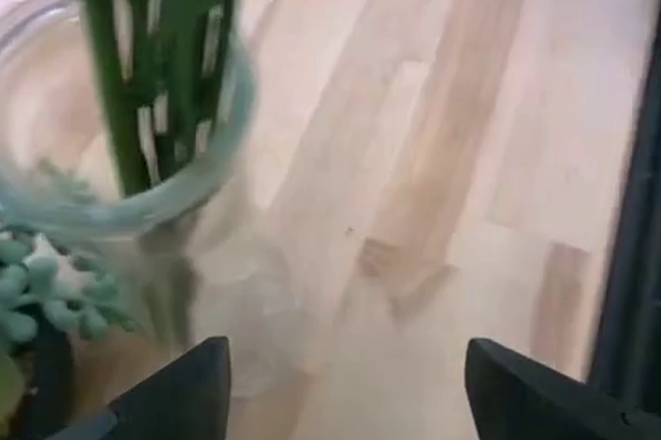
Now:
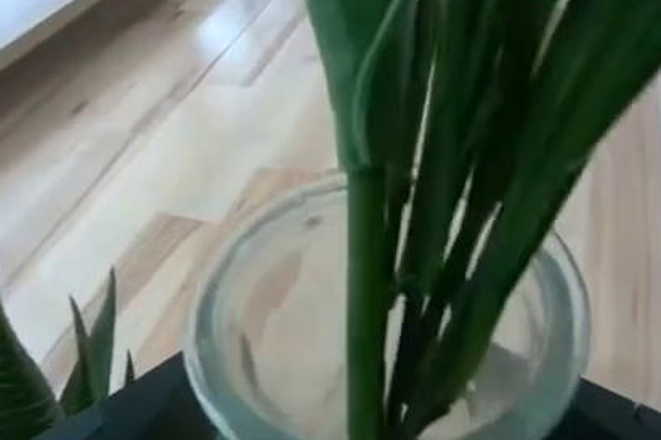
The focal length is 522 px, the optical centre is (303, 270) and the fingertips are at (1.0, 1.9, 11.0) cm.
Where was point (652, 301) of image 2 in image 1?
[469, 128]
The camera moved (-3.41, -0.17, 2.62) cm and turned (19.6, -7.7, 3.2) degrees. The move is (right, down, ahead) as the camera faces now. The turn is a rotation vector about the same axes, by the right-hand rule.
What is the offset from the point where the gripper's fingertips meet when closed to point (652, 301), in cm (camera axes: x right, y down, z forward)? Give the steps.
In image 1: (469, 128)
Lens distortion: small
Without the rotation = (469, 128) rotated by (-19.6, 7.7, -3.2) degrees = (539, 297)
Disparity in x = 539 - 652 = -113 px
Pixels from centre = 539 - 303 = 236 px
Depth = (focal length * move right - pixels from centre * move ahead) / disparity = (522 * (-3.41) - 236 * 2.62) / (-113) = (-1780.02 - 618.32) / (-113) = -2398.34 / (-113) = 21.2 cm
Right of the camera: about 14.4 cm
Down from the camera: about 1.3 cm
Offset = (right, down, depth) - fingertips = (14.4, 1.3, 21.2) - (1.0, 1.9, 11.0) = (13.4, -0.6, 10.2) cm
Is that point where the fingertips would close? no
